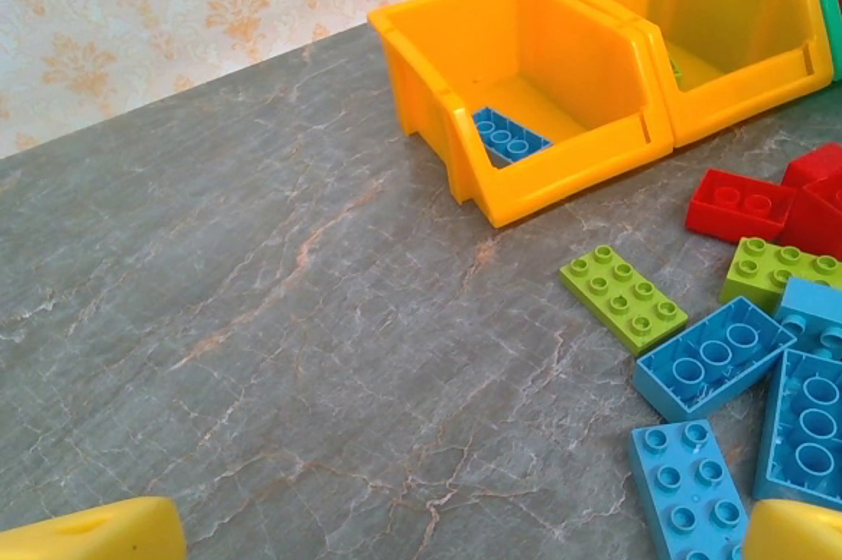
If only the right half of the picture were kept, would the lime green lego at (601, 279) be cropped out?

no

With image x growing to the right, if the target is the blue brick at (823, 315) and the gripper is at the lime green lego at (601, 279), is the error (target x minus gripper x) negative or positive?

positive

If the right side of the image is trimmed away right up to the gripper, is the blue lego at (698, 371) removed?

yes

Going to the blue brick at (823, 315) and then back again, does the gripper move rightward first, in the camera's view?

yes

